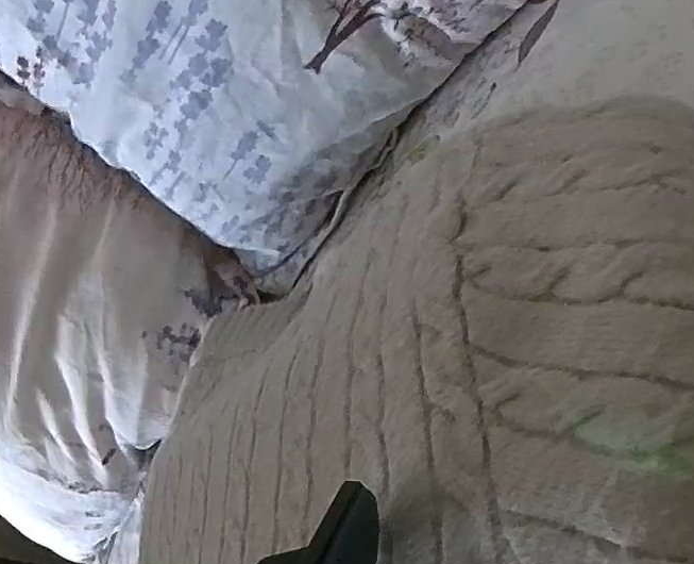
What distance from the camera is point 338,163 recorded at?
297 millimetres

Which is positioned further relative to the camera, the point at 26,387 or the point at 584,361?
the point at 26,387

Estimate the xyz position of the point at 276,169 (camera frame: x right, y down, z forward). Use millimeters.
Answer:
(-33, -50, 296)

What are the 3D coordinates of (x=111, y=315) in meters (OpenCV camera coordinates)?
(-0.143, 0.017, 0.375)

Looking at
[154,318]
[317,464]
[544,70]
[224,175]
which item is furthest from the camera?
[154,318]

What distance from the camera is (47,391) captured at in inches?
16.62

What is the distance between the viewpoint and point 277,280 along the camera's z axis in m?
0.361

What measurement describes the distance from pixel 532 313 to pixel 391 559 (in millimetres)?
55

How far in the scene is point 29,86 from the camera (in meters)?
0.317

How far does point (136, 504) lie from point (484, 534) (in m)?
0.530

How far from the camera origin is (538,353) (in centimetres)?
11.0

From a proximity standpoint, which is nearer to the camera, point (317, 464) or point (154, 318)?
point (317, 464)

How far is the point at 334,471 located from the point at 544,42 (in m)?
0.167

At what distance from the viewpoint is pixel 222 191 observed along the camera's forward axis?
314 millimetres

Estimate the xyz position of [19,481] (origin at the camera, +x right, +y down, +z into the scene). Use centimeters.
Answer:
(-29.1, 15.7, 49.4)

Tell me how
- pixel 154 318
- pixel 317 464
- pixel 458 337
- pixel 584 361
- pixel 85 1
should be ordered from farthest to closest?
pixel 154 318
pixel 85 1
pixel 317 464
pixel 458 337
pixel 584 361

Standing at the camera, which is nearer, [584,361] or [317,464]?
[584,361]

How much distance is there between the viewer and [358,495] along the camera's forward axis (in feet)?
0.377

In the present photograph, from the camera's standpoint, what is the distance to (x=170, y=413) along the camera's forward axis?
0.410 m

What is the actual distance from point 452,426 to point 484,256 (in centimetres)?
3.6

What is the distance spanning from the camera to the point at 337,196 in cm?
31.8

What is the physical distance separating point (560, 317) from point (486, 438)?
2.5 centimetres
